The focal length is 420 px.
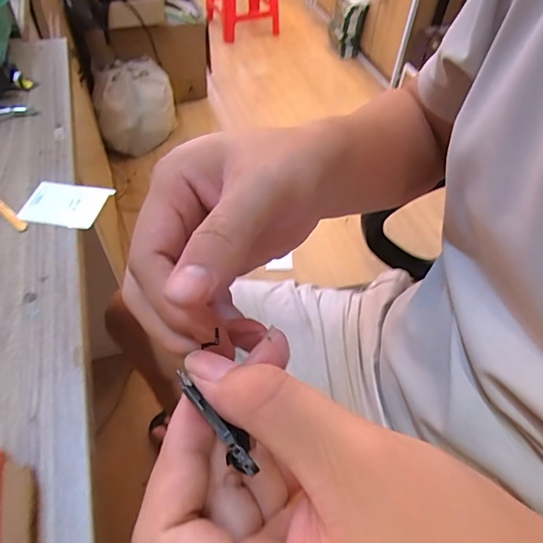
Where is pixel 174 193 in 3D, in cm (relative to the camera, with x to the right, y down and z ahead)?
(-4.4, -3.5, 18.9)

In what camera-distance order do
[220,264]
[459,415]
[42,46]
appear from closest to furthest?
[220,264] < [459,415] < [42,46]

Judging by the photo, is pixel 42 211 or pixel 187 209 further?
pixel 42 211

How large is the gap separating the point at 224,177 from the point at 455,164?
176 mm

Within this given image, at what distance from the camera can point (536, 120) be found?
22.3 cm

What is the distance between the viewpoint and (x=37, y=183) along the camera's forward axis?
38.1 centimetres

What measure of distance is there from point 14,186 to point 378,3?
1992 millimetres

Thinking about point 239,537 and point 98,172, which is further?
point 98,172

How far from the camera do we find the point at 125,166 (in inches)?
62.53

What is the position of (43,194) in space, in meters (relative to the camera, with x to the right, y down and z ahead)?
(-0.202, -0.068, 0.370)

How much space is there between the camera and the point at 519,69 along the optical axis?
234 mm

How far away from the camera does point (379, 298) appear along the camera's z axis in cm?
46.9

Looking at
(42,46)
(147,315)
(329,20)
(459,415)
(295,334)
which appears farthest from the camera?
(329,20)

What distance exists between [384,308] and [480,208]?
19.8 centimetres

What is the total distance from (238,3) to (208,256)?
240.8cm

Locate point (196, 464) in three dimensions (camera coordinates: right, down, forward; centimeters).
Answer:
(-2.4, 6.2, 13.3)

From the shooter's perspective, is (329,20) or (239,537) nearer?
(239,537)

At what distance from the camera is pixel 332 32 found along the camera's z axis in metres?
2.053

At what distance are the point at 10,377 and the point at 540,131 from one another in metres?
0.342

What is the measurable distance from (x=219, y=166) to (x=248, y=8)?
2400 mm

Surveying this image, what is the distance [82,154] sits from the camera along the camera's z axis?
4.918 ft

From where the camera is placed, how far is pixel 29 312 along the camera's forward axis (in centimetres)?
29.7

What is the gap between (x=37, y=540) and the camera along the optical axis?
212 millimetres
